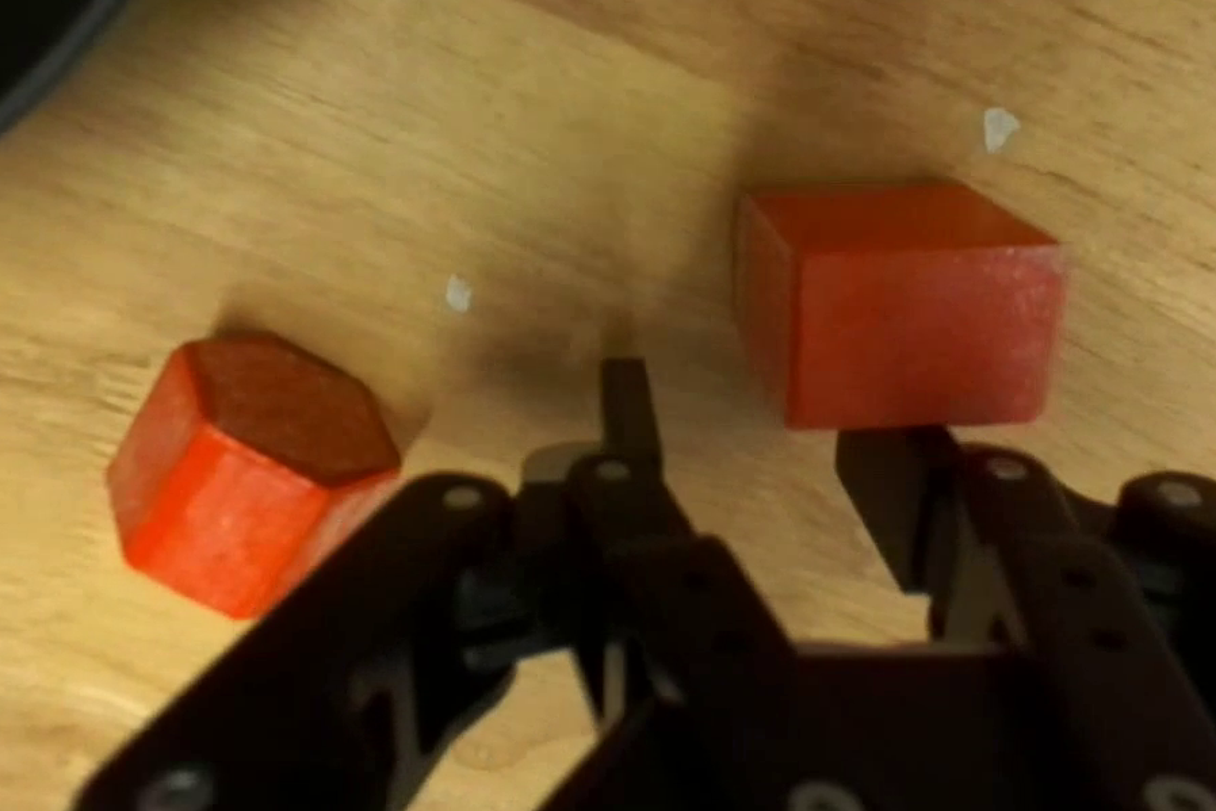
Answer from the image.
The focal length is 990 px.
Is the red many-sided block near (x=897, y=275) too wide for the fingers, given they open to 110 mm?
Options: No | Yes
No
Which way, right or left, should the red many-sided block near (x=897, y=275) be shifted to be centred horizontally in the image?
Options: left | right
left
